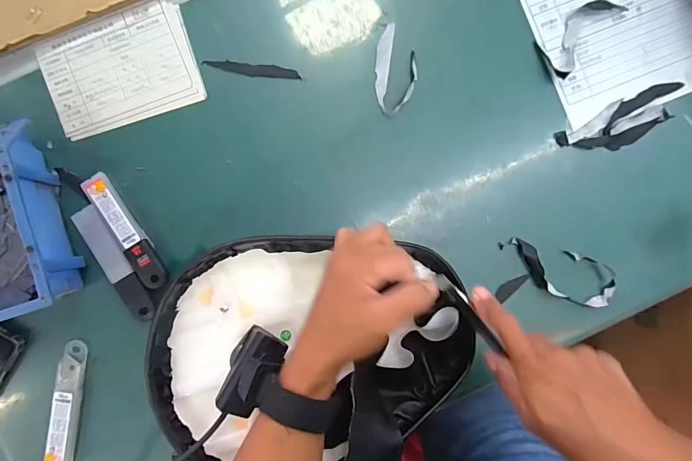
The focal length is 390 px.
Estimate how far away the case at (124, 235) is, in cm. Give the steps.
Endpoints: (93, 175), (163, 286)
Actual size ~ 13.1 cm
Apparent size = sqrt((163 - 93)**2 + (286 - 175)**2) = 131 px
Distance = focal length * actual size / apparent size = 390 * 13.1 / 131 = 39.0 cm
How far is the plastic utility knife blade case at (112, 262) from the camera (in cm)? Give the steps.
Endpoints: (80, 210), (150, 318)
Actual size ~ 12.9 cm
Apparent size = sqrt((150 - 80)**2 + (318 - 210)**2) = 129 px
Distance = focal length * actual size / apparent size = 390 * 12.9 / 129 = 39.0 cm
